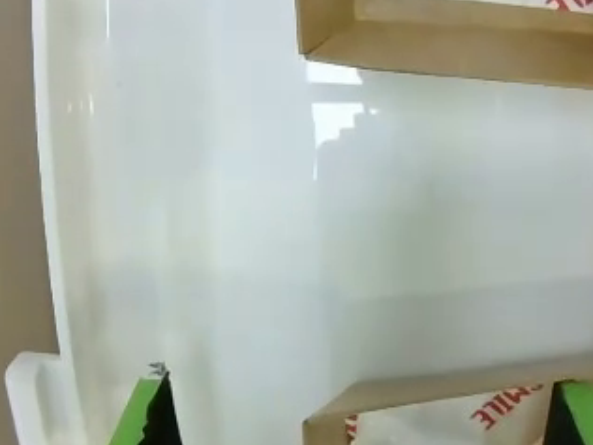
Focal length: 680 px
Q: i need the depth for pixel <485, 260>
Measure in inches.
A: 6.4 inches
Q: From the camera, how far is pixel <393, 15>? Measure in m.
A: 0.147 metres
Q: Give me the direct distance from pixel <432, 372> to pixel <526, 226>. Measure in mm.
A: 46 millimetres
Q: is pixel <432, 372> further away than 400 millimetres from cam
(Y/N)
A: N
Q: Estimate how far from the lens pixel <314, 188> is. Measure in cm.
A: 16.3 centimetres
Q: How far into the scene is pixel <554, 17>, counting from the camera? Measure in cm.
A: 14.2 centimetres
